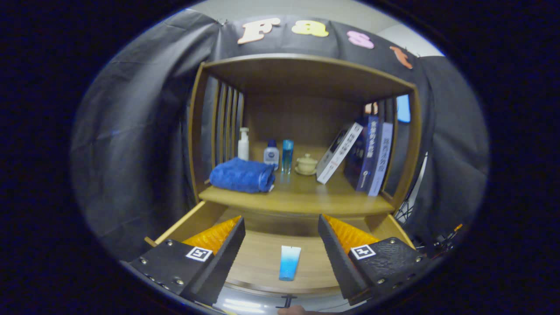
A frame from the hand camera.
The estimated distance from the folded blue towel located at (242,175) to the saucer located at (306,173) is 25.1 cm.
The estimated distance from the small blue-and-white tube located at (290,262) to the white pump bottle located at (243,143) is 46.7 cm.
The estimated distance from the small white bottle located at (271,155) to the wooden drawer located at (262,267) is 44.2 cm.
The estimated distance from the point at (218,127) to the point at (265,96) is 29.8 cm.
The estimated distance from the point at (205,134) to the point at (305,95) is 53.3 cm.
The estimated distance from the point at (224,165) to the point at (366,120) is 45.5 cm.
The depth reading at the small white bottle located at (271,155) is 56.0 cm.
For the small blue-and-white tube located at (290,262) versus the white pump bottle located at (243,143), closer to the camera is the small blue-and-white tube.
